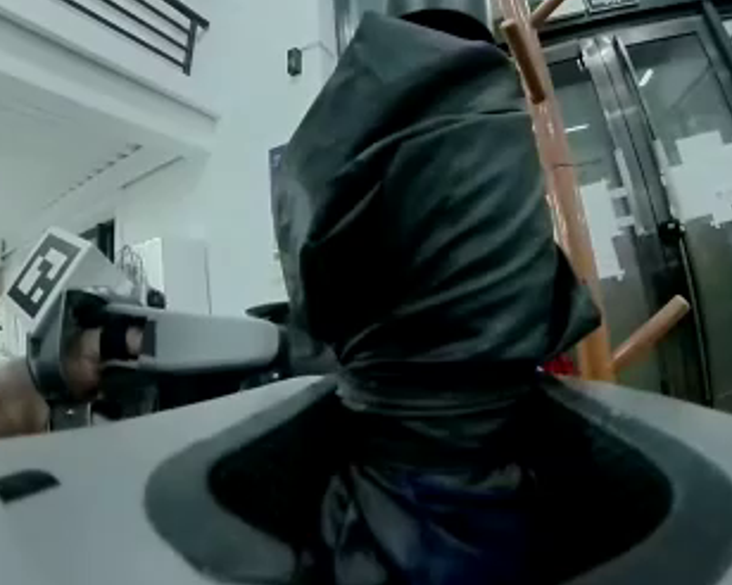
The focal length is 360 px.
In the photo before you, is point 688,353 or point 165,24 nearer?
point 688,353

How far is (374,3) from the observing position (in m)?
2.252

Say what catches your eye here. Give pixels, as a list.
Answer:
- coat stand [550, 146]
- umbrella [428, 241]

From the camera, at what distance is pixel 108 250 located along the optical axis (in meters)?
3.585

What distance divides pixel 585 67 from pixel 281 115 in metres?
1.946

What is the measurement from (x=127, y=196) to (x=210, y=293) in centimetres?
147.1

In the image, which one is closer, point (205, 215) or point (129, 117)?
point (129, 117)

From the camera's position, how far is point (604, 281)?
5.473ft

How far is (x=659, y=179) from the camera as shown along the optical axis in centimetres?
145.7

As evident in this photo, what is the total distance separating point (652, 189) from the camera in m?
1.489

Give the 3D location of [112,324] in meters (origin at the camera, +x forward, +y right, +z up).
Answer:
(0.188, -0.139, -0.023)

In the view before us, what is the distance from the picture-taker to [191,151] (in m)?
2.425

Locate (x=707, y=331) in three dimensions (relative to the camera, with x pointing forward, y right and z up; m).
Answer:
(1.411, 1.750, -0.315)

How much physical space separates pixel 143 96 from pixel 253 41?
913 mm

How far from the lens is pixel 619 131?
152.0 centimetres

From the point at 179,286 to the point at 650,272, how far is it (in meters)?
2.830

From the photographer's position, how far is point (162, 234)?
9.064 feet

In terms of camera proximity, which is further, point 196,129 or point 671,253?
point 196,129
